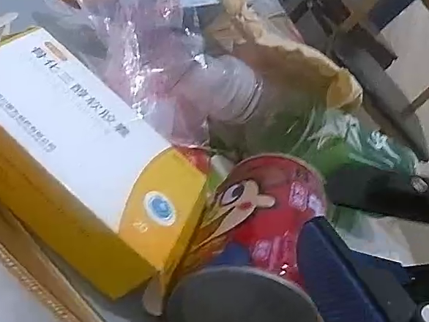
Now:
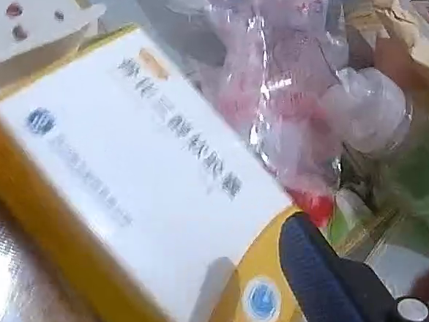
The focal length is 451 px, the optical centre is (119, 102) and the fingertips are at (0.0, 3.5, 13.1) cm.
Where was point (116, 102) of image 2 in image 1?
[33, 74]
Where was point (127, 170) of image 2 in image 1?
[46, 116]
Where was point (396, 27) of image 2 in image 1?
[246, 27]
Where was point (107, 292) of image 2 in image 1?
[41, 209]
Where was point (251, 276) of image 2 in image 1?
[148, 191]
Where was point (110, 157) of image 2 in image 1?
[33, 107]
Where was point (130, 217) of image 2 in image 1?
[53, 145]
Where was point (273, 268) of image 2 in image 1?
[165, 188]
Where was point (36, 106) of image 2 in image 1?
out of view
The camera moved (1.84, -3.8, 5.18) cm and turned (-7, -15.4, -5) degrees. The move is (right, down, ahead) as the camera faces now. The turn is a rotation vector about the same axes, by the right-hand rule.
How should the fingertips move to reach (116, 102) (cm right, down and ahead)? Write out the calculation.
In image 1: (33, 74)
Lens distortion: small
Without the rotation = (33, 74) rotated by (7, 15.4, 5) degrees = (160, 16)
Disparity in y = 16 - 102 = -86 px
Pixels from centre = 16 - 102 = -86 px
Depth = (focal length · move down - pixels from centre · move ahead) / disparity = (451 · (-3.8) - (-86) · 5.18) / (-86) = (-1713.8 - (-445.48)) / (-86) = -1268.32 / (-86) = 14.7 cm
Right of the camera = (x - centre x) · depth / focal length = (116 - 119) · 14.7 / 451 = -0.1 cm
Down from the camera = (y - centre y) · depth / focal length = (102 - 102) · 14.7 / 451 = 0.0 cm
Offset = (right, down, depth) - fingertips = (-0.1, 0.0, 14.7) - (0.0, 3.5, 13.1) = (-0.1, -3.5, 1.6) cm
Between the fingers? no
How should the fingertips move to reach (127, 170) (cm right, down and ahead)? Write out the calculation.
In image 1: (46, 116)
Lens distortion: small
Without the rotation = (46, 116) rotated by (7, 15.4, 5) degrees = (169, 60)
Disparity in y = 60 - 170 = -110 px
Pixels from centre = 60 - 102 = -42 px
Depth = (focal length · move down - pixels from centre · move ahead) / disparity = (451 · (-3.8) - (-42) · 5.18) / (-110) = (-1713.8 - (-217.56)) / (-110) = -1496.24 / (-110) = 13.6 cm
Right of the camera = (x - centre x) · depth / focal length = (127 - 119) · 13.6 / 451 = 0.2 cm
Down from the camera = (y - centre y) · depth / focal length = (170 - 102) · 13.6 / 451 = 2.1 cm
Offset = (right, down, depth) - fingertips = (0.2, 2.1, 13.6) - (0.0, 3.5, 13.1) = (0.2, -1.4, 0.5) cm
Between the fingers? maybe
